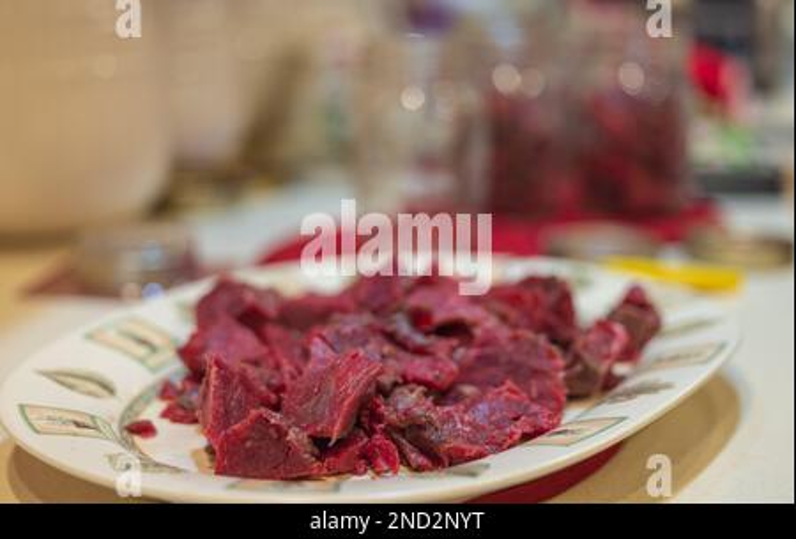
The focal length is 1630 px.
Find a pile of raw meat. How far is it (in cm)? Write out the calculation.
Location: (391, 373)
Opposite edges: (161, 394), (657, 331)
Apparent span = sqrt((657 - 161)^2 + (394 - 331)^2) = 500 px
True span: about 19.0 cm
Distance = focal length * true span / apparent span = 1630 * 19.0 / 500 = 61.9 cm
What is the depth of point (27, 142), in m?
0.878
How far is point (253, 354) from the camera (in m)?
0.639
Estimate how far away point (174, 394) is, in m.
0.638
